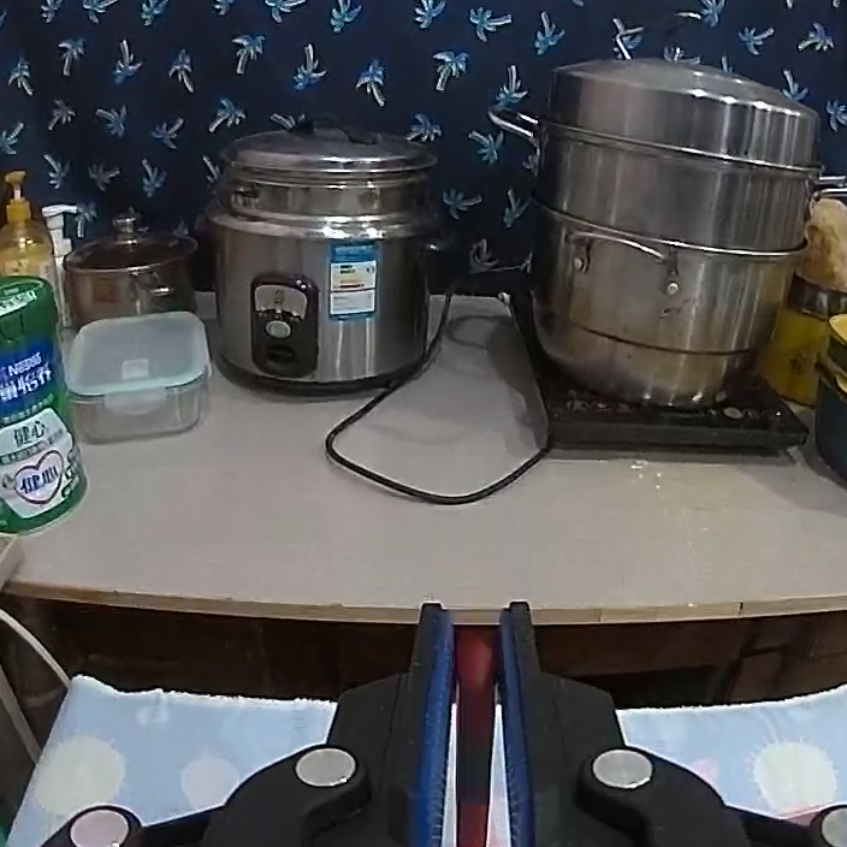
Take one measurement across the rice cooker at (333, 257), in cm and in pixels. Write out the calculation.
Physical span ≈ 22.0 cm
Edge pixels: (215, 257), (425, 257)
Span in pixels = 425 - 215 = 210 px
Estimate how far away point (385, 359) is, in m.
0.790
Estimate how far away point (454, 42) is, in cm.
85.4
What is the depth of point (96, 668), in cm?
62.2
